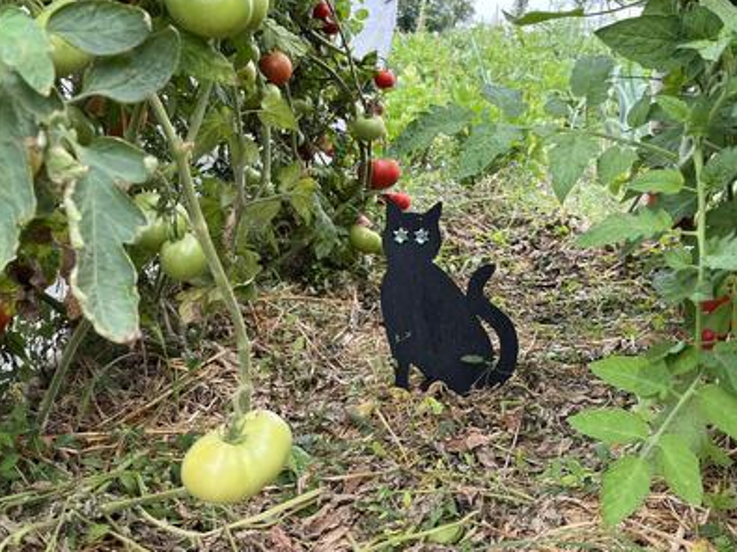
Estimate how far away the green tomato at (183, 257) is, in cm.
104.9
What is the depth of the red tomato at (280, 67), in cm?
152.1
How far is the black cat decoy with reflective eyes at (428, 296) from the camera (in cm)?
156.0
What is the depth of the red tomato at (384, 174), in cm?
204.2
